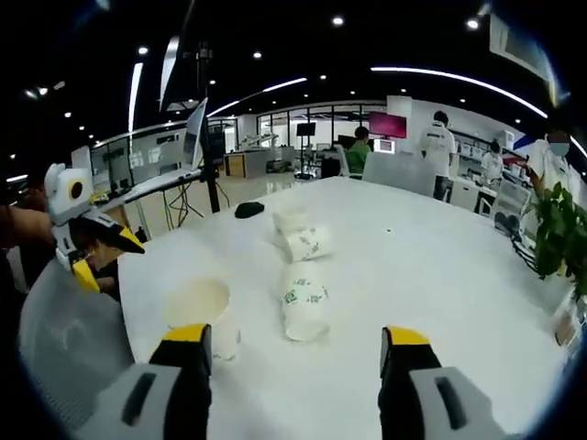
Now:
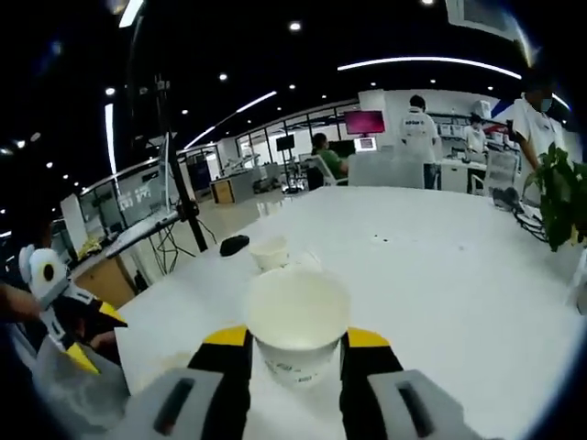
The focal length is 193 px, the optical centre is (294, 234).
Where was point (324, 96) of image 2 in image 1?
[352, 92]
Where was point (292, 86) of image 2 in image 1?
[323, 76]
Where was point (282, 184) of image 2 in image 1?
[295, 169]
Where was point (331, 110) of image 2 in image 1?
[357, 106]
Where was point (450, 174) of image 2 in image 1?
[461, 192]
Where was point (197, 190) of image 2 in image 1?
[212, 159]
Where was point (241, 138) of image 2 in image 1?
[263, 117]
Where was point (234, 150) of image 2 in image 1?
[253, 127]
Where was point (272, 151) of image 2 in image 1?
[291, 135]
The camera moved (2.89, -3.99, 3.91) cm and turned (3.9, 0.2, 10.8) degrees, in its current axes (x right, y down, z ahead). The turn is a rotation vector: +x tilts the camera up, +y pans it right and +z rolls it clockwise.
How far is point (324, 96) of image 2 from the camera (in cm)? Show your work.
In image 1: (352, 92)
Lens distortion: too large to triangulate
Depth by eye ~ 392.4 cm
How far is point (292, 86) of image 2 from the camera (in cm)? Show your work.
In image 1: (323, 76)
Lens distortion: too large to triangulate
Depth by eye ~ 306.5 cm
